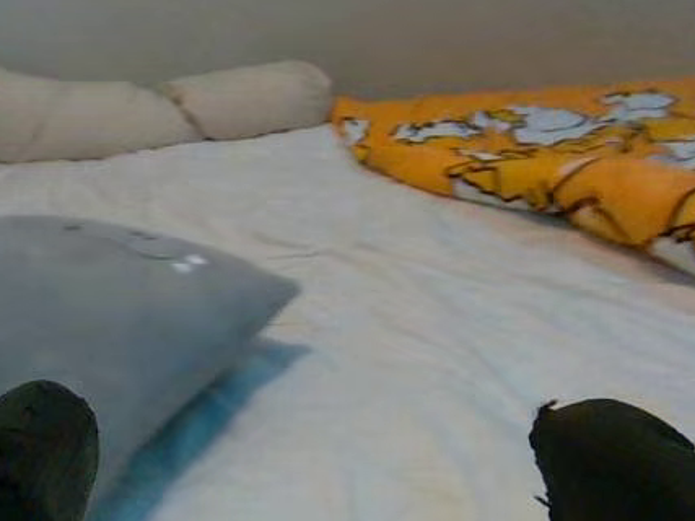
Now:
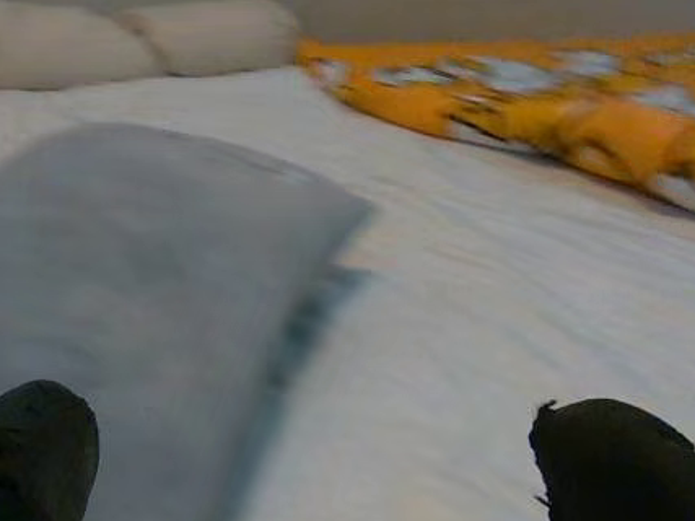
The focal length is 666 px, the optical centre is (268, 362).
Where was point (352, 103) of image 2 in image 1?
[367, 162]
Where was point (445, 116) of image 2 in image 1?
[450, 175]
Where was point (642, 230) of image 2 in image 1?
[631, 300]
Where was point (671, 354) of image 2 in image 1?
hidden
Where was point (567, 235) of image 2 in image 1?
[541, 306]
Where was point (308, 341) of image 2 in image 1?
[217, 424]
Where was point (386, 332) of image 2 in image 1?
[300, 417]
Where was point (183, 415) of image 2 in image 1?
out of view
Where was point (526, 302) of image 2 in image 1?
[466, 384]
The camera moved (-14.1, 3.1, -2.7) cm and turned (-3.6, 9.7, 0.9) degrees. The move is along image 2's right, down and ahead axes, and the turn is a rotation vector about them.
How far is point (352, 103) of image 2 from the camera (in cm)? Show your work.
Same point in image 1: (367, 162)
Lens distortion: small
Corrected for the turn = (367, 162) rotated by (3.6, -9.7, -0.9) degrees = (251, 117)
Shift in x = 251 - 352 = -101 px
Pixels from centre = 251 - 268 = -17 px
Depth = (focal length * move right - pixels from centre * move ahead) / shift = (666 * (-14.1) - (-17) * (-2.7)) / (-101) = (-9390.6 - 45.9) / (-101) = -9436.5 / (-101) = 93.4 cm
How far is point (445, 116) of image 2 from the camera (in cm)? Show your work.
Same point in image 1: (450, 175)
Lens distortion: small
Corrected for the turn = (450, 175) rotated by (3.6, -9.7, -0.9) degrees = (332, 134)
Shift in x = 332 - 445 = -113 px
Pixels from centre = 332 - 268 = 64 px
Depth = (focal length * move right - pixels from centre * move ahead) / shift = (666 * (-14.1) - 64 * (-2.7)) / (-113) = (-9390.6 - (-172.8)) / (-113) = -9217.8 / (-113) = 81.6 cm
